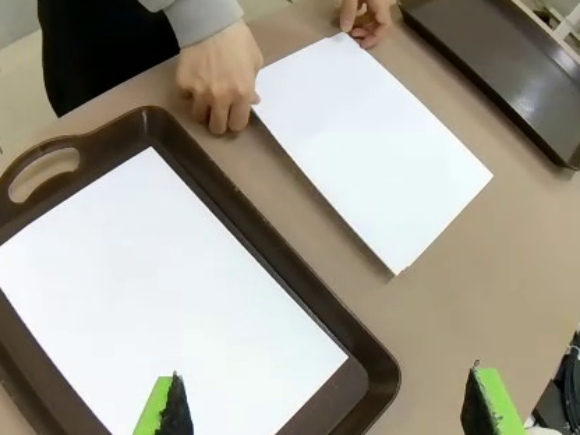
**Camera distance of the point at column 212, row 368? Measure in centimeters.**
The camera is 43.3 cm from the point at column 212, row 368.

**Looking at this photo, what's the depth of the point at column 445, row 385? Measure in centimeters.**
Its depth is about 48.9 cm.

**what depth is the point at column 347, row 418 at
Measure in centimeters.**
It's about 44.1 cm away.

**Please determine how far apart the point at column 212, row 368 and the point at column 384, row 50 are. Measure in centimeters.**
It's about 50.6 cm.

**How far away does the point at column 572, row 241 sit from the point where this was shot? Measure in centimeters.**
It's roughly 63.7 cm from the lens.

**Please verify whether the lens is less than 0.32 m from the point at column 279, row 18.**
Nope

